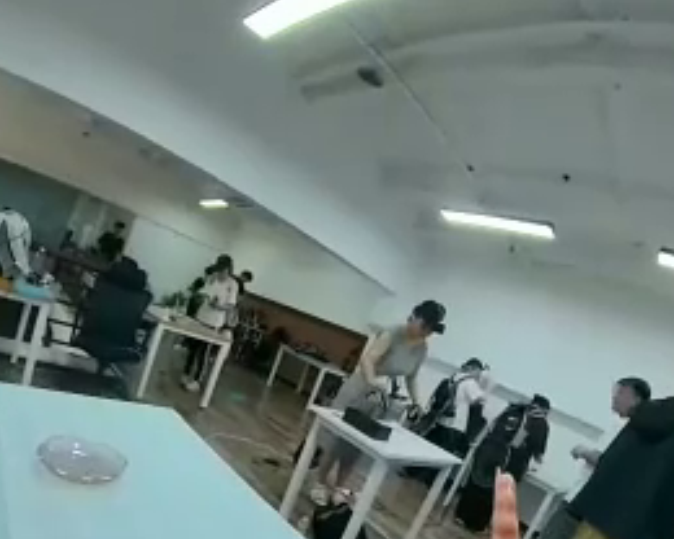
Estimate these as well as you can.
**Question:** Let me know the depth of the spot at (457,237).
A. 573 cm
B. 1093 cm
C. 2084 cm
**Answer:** A.

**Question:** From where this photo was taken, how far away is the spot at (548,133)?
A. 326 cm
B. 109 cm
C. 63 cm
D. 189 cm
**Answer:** A.

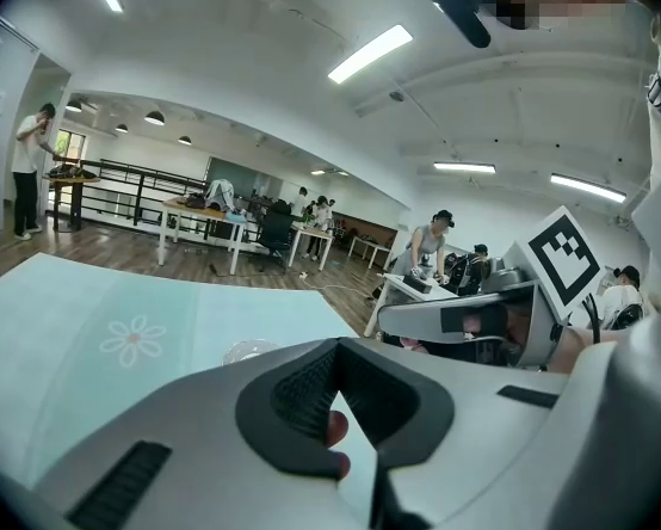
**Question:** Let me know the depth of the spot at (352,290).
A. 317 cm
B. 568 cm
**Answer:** A.

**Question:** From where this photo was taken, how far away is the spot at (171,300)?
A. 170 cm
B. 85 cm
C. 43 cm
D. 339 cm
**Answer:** C.

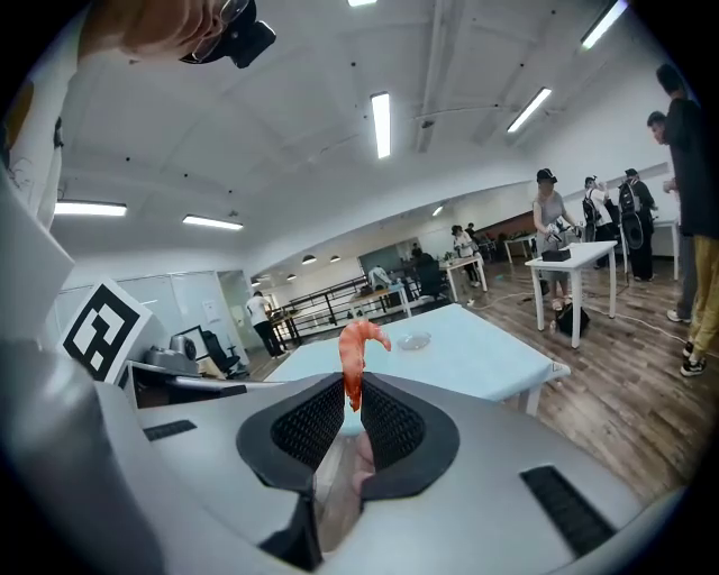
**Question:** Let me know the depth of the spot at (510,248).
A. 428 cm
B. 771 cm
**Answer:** A.

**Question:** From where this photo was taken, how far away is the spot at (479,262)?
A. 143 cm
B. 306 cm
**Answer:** B.

